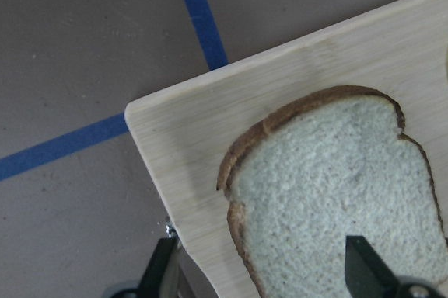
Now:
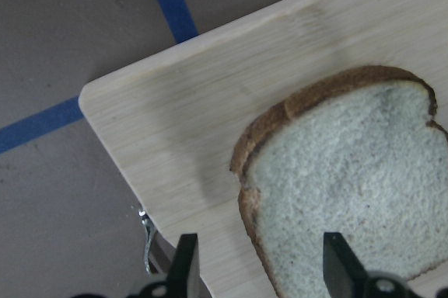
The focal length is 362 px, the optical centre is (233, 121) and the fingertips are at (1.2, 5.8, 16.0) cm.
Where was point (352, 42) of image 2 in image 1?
[362, 72]
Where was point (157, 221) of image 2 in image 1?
[182, 234]
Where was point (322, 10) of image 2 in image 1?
[335, 44]
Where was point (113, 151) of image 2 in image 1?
[150, 162]
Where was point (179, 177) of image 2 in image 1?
[206, 190]
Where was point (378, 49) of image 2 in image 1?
[384, 79]
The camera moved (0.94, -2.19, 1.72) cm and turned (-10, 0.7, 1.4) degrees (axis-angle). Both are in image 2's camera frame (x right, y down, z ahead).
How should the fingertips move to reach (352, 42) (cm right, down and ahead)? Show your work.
Match in image 1: (362, 72)
Lens distortion: small
With the camera's turn undone = (362, 72) rotated by (10, -0.7, -1.4) degrees = (360, 3)
Parallax in y = 3 - 42 = -39 px
Pixels from centre = 3 - 121 = -118 px
Depth = (focal length * move down - pixels from centre * move ahead) / parallax = (362 * (-2.19) - (-118) * 1.72) / (-39) = (-792.78 - (-202.96)) / (-39) = -589.82 / (-39) = 15.1 cm
Right of the camera = (x - centre x) * depth / focal length = (352 - 233) * 15.1 / 362 = 5.0 cm
Down from the camera = (y - centre y) * depth / focal length = (42 - 121) * 15.1 / 362 = -3.3 cm
From the fingertips = (right, down, depth) - fingertips = (5.0, -3.3, 15.1) - (1.2, 5.8, 16.0) = (3.8, -9.1, -0.9) cm
If I closed now, would that point be between the fingertips? no
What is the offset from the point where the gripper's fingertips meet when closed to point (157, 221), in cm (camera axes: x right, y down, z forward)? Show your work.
Match in image 1: (182, 234)
Lens distortion: small
With the camera's turn undone = (182, 234) rotated by (10, -0.7, -1.4) degrees = (181, 169)
Parallax in y = 169 - 221 = -52 px
Pixels from centre = 169 - 121 = 48 px
Depth = (focal length * move down - pixels from centre * move ahead) / parallax = (362 * (-2.19) - 48 * 1.72) / (-52) = (-792.78 - 82.56) / (-52) = -875.34 / (-52) = 16.8 cm
Right of the camera = (x - centre x) * depth / focal length = (157 - 233) * 16.8 / 362 = -3.5 cm
Down from the camera = (y - centre y) * depth / focal length = (221 - 121) * 16.8 / 362 = 4.6 cm
From the fingertips = (right, down, depth) - fingertips = (-3.5, 4.6, 16.8) - (1.2, 5.8, 16.0) = (-4.7, -1.2, 0.8) cm
If I closed now, would that point be between the fingertips? maybe
